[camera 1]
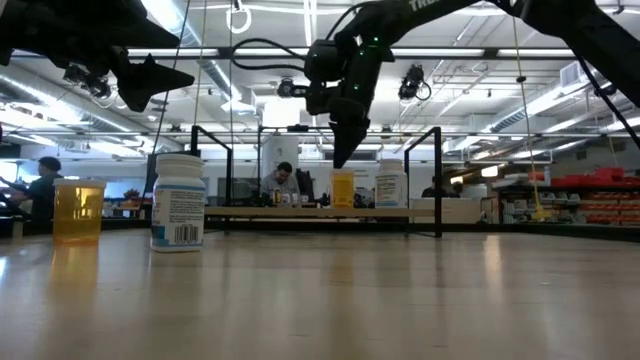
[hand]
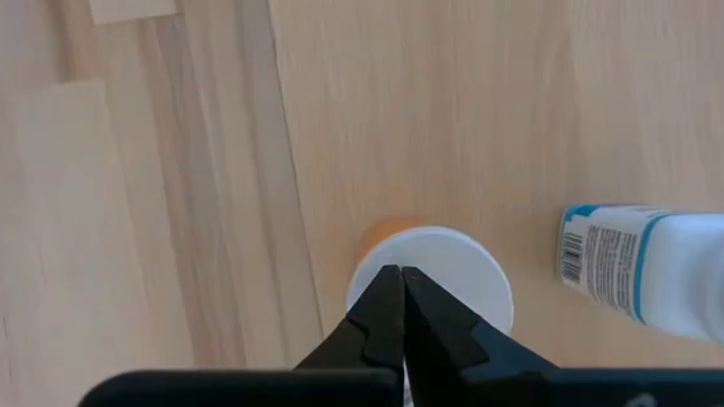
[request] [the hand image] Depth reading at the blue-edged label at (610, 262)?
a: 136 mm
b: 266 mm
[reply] a: 136 mm
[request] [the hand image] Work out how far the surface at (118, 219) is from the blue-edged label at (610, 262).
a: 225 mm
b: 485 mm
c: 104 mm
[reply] a: 225 mm
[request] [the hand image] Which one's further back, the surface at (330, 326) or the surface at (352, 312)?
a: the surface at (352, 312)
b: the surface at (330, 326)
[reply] b: the surface at (330, 326)
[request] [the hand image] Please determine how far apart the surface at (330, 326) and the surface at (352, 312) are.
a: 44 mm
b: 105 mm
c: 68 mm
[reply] b: 105 mm
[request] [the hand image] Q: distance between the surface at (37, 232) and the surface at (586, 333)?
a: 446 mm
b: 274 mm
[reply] b: 274 mm
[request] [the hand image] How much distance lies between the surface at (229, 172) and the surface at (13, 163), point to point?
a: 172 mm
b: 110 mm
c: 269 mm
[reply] b: 110 mm
